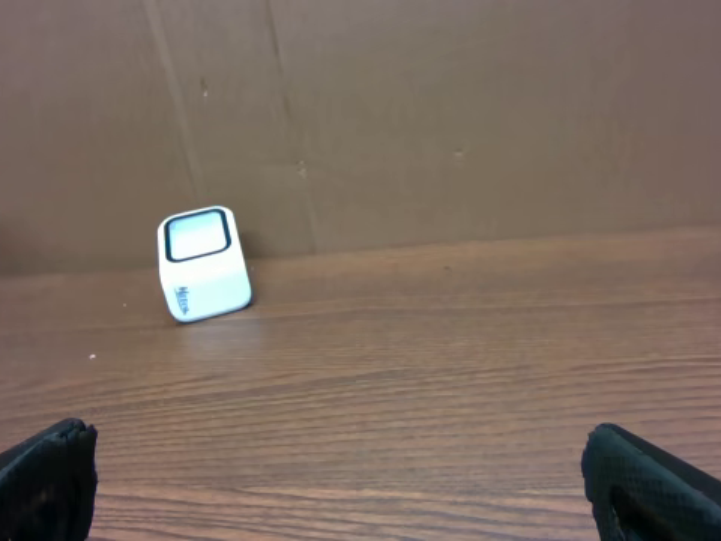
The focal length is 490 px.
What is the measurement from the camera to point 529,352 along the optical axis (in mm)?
404

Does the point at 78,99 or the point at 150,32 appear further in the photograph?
the point at 78,99

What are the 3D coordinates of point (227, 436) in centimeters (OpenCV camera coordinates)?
(-10.0, 12.5, 36.4)

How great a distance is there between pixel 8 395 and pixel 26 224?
1.171 ft

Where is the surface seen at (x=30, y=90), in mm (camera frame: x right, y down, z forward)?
(-426, -232, 614)

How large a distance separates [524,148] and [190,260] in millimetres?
397

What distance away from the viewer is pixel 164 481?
33.3 cm

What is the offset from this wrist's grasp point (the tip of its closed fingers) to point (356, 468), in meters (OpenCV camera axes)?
(-0.001, 0.096, 0.227)

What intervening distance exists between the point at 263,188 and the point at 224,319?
0.191m

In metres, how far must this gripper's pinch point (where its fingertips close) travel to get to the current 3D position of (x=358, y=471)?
0.245

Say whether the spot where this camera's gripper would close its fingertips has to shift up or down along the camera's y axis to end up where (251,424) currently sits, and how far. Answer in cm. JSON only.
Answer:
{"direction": "down", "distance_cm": 8.4}

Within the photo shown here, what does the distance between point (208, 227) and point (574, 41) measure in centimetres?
44.6

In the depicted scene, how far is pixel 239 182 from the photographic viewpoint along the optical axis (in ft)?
2.067

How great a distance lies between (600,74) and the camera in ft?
1.701

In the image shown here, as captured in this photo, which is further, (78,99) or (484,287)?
(78,99)

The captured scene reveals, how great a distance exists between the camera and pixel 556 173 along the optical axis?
570mm

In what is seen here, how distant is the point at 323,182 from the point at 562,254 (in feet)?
0.971

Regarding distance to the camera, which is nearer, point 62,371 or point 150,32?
point 62,371

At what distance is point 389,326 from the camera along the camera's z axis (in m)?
0.469

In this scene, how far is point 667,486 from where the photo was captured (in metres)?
0.072

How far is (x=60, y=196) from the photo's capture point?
678mm

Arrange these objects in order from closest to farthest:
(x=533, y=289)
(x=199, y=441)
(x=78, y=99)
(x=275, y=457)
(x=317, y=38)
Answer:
(x=275, y=457)
(x=199, y=441)
(x=533, y=289)
(x=317, y=38)
(x=78, y=99)

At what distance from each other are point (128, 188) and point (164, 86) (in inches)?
6.05

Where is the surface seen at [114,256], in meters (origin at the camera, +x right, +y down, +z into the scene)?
(-0.362, -0.021, 0.709)

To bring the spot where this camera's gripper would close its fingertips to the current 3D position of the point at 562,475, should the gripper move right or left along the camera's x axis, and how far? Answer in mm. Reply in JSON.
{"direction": "right", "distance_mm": 124}

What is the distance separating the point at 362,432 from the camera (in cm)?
35.1

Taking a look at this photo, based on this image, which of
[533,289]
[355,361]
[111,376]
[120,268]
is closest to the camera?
[355,361]
